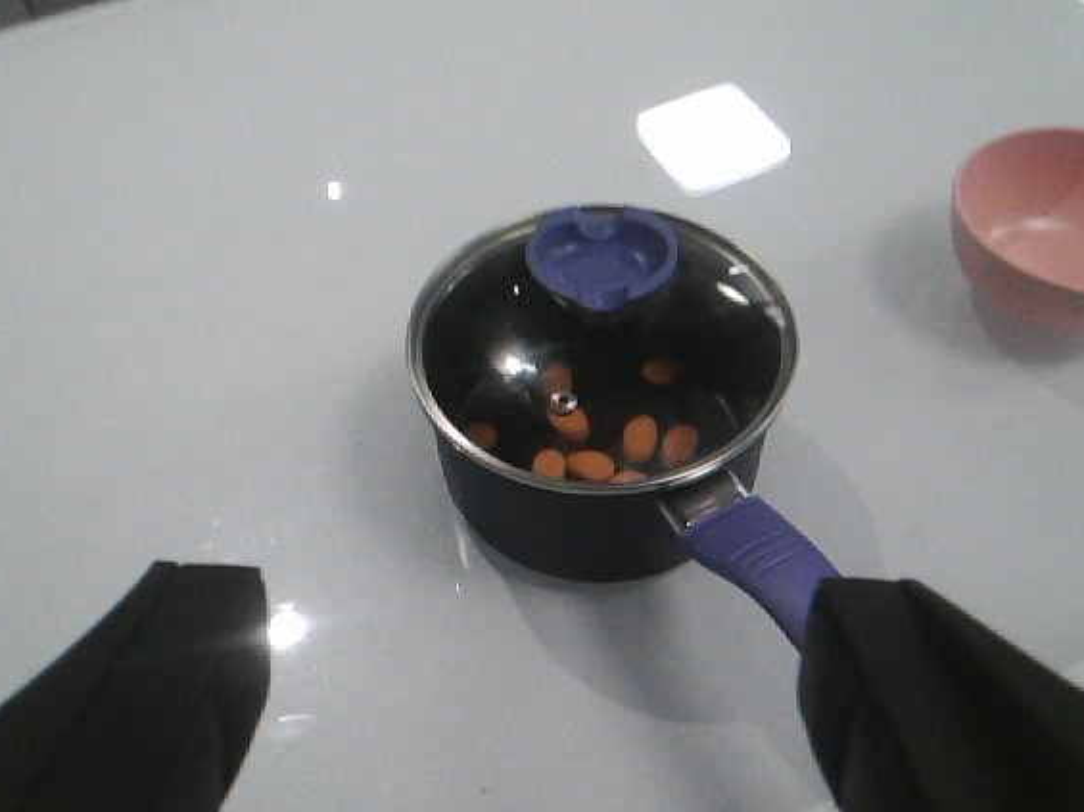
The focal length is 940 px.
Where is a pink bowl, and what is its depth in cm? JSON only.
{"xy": [1050, 200], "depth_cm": 54.5}
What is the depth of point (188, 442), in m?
0.503
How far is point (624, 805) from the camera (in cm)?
37.5
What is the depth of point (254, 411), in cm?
51.4
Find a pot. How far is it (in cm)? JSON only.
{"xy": [601, 354], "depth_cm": 47.1}
